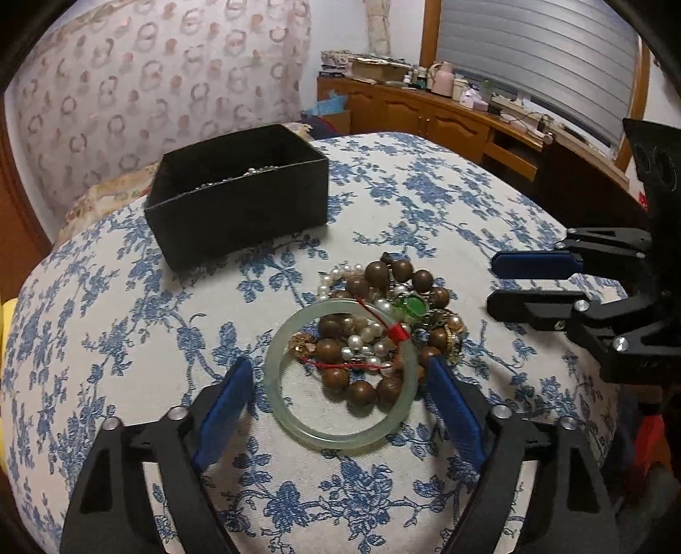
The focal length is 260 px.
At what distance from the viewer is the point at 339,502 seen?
0.286ft

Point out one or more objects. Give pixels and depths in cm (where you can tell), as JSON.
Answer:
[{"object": "green stone", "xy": [411, 306], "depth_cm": 13.0}, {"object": "pale green jade bangle", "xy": [341, 431]}, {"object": "wooden sideboard", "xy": [447, 115], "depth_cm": 107.6}, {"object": "black box", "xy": [238, 200], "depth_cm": 15.4}]

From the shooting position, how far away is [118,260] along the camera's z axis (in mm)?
176

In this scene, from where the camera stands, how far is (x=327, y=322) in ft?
0.427

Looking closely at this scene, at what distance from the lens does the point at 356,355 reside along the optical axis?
5.06 inches

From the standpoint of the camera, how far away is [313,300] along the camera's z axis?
0.519 feet

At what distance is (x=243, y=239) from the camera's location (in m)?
0.179

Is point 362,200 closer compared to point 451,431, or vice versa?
point 451,431

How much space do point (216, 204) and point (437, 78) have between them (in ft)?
5.744

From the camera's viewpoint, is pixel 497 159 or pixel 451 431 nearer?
pixel 451 431

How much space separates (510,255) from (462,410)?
106 millimetres

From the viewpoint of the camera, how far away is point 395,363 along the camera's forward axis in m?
0.124

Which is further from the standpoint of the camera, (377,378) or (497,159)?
(497,159)

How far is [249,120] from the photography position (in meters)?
1.656

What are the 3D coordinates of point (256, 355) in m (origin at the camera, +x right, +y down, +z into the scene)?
(-0.045, 0.035, 0.133)

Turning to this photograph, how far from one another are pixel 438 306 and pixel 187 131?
82.73 inches

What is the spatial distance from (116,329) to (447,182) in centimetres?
36.0

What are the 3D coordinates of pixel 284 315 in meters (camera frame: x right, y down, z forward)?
(-0.032, 0.015, 0.150)
